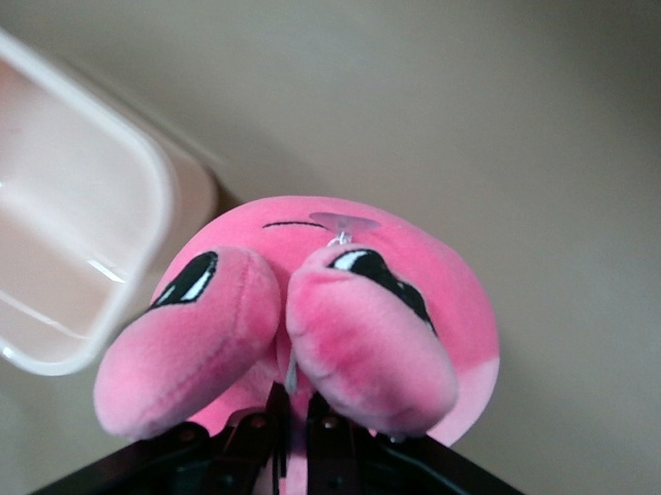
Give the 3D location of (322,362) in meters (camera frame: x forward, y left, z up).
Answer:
(0.100, 0.003, -0.029)

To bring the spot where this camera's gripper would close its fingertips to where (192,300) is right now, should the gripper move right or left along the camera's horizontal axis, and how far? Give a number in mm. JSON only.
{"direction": "left", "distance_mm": 27}

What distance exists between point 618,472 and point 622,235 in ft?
0.840

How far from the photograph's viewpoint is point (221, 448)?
11.1 centimetres

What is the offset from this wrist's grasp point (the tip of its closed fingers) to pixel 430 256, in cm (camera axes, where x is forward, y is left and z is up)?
(0.1, -5.1, 5.7)

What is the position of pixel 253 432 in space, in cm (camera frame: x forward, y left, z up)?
(11.3, 2.3, -5.2)

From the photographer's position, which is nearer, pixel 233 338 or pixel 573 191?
pixel 233 338

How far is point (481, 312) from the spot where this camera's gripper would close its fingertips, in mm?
81

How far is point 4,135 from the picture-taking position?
463mm

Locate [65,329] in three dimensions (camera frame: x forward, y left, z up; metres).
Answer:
(0.399, 0.270, -0.081)

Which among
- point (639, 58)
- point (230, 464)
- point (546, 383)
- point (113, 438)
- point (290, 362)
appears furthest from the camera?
point (113, 438)

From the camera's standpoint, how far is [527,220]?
394 millimetres

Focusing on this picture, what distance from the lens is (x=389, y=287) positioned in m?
0.114

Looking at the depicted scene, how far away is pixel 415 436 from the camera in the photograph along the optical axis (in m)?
0.107

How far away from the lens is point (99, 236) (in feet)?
1.523

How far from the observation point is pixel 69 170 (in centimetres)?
45.8

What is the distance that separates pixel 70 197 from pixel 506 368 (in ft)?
1.730

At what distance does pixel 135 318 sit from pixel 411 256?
314 millimetres

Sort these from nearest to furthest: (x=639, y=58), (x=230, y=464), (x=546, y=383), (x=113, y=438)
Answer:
(x=230, y=464)
(x=639, y=58)
(x=546, y=383)
(x=113, y=438)

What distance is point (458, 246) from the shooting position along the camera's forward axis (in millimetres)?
409

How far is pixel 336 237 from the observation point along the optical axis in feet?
0.492

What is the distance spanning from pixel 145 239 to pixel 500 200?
325mm

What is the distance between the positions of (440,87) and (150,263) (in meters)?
0.308

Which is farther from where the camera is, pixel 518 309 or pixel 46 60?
pixel 46 60

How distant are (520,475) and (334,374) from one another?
45.7 centimetres

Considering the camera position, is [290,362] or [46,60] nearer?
[290,362]

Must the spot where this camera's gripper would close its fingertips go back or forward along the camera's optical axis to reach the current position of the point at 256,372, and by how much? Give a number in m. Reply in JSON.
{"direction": "back", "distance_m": 0.029}
